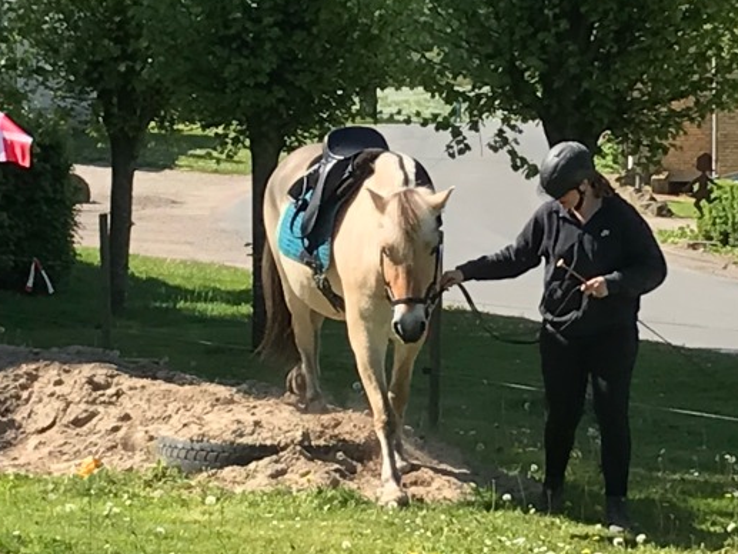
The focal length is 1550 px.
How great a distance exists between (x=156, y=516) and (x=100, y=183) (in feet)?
113

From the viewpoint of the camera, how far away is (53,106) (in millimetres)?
19428

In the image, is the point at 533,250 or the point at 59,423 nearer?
the point at 533,250

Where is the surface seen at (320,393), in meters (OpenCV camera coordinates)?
(-0.34, 0.81, 10.76)

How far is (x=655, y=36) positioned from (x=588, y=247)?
4.05m

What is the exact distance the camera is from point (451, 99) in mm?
12109

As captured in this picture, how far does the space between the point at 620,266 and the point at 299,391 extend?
360cm

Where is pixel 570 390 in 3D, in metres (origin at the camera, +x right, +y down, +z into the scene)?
(1.06, 0.59, 8.14)

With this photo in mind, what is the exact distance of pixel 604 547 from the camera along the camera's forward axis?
7464mm

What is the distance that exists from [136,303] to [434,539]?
1315cm

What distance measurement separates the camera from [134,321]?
18.1 meters

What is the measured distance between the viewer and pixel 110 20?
56.4 ft

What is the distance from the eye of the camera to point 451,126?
1237cm

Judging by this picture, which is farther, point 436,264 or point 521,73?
point 521,73

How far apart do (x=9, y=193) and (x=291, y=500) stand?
12070 mm

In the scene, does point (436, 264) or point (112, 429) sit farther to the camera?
point (112, 429)

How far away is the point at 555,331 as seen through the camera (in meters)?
8.02

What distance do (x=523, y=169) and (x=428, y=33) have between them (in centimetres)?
152

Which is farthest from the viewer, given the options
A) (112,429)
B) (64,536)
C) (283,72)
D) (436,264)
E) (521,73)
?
(283,72)

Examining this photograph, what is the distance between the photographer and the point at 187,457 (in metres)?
9.00

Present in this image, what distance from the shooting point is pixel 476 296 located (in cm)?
2371

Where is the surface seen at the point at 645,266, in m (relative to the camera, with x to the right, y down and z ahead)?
(1.38, -0.05, 7.71)

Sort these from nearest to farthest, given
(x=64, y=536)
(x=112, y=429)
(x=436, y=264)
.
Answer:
(x=64, y=536) → (x=436, y=264) → (x=112, y=429)
